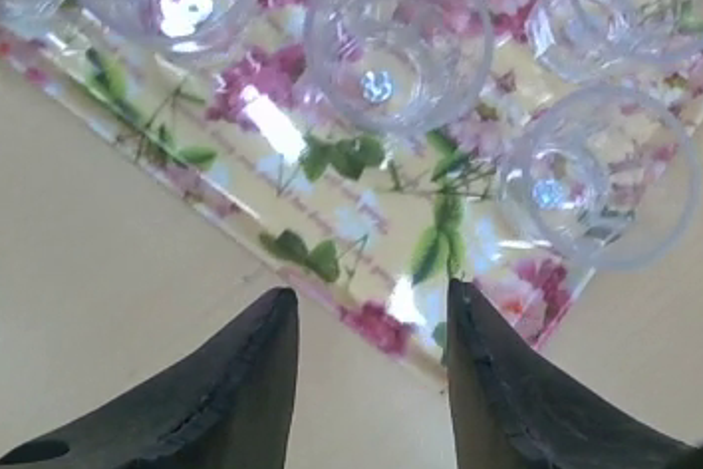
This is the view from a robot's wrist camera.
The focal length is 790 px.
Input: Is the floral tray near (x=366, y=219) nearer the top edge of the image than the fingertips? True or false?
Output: True.
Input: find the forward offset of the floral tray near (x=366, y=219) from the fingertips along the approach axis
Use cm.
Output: That'd be 12.4 centimetres.
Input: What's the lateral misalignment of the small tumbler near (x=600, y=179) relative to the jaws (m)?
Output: Probably 0.093 metres to the right.
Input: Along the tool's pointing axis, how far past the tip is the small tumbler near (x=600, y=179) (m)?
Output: The small tumbler near (x=600, y=179) is 0.144 metres ahead.
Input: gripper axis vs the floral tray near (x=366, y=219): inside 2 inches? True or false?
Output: False.
